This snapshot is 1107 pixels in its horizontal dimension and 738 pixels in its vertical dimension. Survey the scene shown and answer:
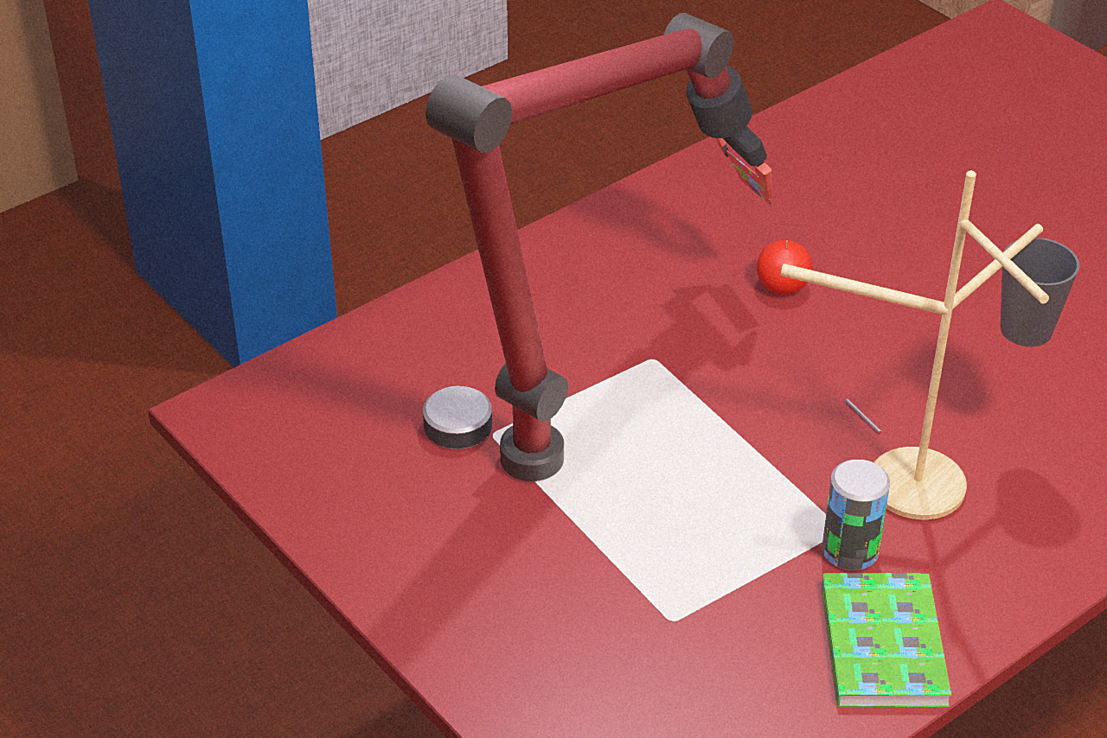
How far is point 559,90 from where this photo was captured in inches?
82.41

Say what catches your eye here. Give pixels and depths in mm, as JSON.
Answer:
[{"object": "card", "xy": [748, 177], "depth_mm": 2563}, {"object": "can", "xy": [855, 514], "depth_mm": 2228}]

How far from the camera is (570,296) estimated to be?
2.66 metres

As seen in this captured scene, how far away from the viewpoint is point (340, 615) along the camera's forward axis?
2255 millimetres

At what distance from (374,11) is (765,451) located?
2.07 meters

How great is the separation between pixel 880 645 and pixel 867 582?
0.09m

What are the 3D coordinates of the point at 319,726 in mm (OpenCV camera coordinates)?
(-369, 564, 3140)

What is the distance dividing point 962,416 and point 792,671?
0.48 m

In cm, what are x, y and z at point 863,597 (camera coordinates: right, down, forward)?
(34.9, 25.7, 223.8)

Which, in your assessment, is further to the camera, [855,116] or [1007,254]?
[855,116]

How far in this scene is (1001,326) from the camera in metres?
2.32

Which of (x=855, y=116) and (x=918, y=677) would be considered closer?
(x=918, y=677)

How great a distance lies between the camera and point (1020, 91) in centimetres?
302.8

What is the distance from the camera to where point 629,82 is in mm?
2217

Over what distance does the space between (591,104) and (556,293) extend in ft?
5.99

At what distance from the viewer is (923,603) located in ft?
7.32

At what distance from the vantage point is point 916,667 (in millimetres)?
2163
